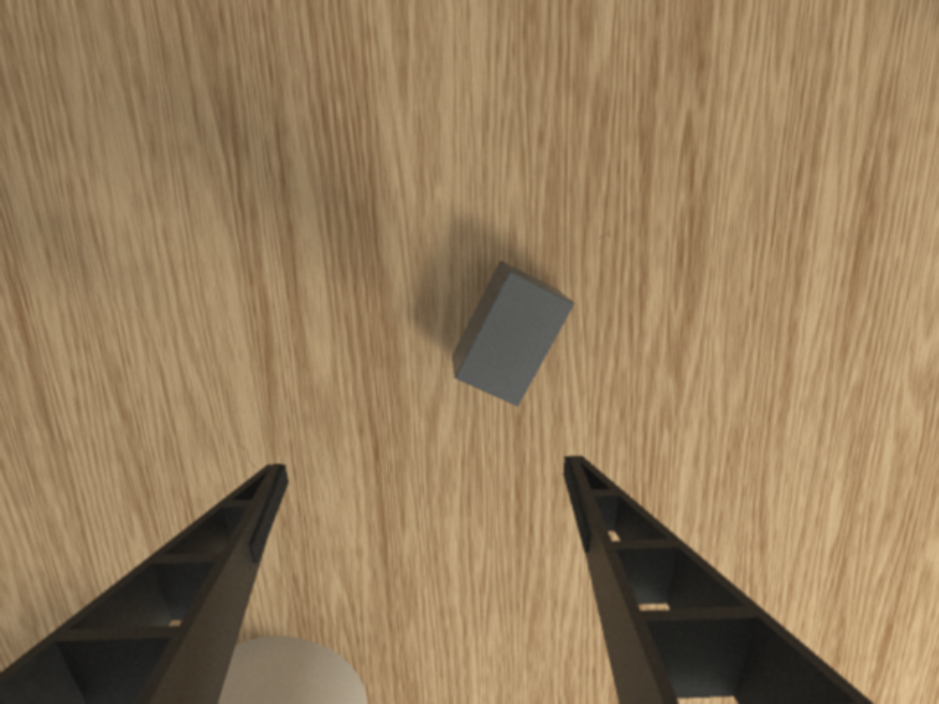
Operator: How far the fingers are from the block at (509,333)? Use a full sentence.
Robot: The distance separating the block at (509,333) from the fingertips is 6.4 cm.
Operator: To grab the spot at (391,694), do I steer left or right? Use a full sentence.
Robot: Relative to the gripper, the spot at (391,694) is on the left.
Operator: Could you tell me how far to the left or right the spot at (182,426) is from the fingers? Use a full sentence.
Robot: To line the gripper up with the spot at (182,426), it needs to move 10.5 cm to the left.
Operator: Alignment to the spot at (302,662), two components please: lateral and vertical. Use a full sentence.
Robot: To aim the arm at the spot at (302,662), jog it 6.2 cm to the left and 13.9 cm down.
